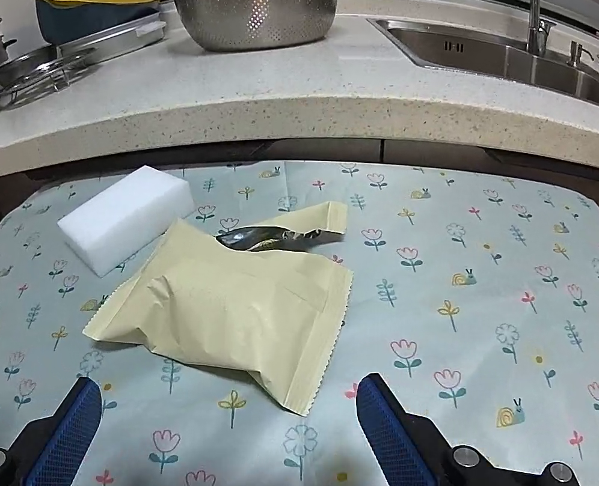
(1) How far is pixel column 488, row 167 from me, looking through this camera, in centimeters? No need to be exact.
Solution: 33 cm
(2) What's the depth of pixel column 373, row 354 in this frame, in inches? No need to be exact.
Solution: 8 in
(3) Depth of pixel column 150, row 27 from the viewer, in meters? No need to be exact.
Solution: 0.60 m
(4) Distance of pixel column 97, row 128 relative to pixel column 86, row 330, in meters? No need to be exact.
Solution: 0.22 m
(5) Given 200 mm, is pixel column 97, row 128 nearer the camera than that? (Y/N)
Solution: N
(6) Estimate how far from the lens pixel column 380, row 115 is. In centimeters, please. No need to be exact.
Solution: 31 cm
